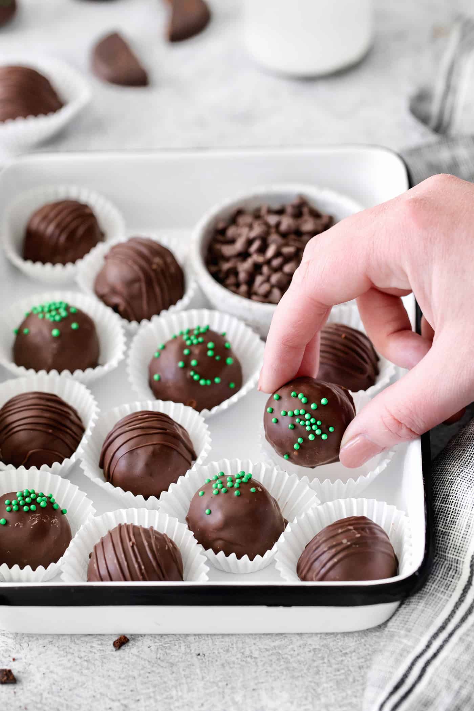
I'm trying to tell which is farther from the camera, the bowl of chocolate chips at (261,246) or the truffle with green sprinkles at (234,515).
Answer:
bowl of chocolate chips
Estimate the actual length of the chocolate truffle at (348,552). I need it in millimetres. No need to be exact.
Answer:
31
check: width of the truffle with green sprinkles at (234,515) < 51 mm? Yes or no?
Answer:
Yes
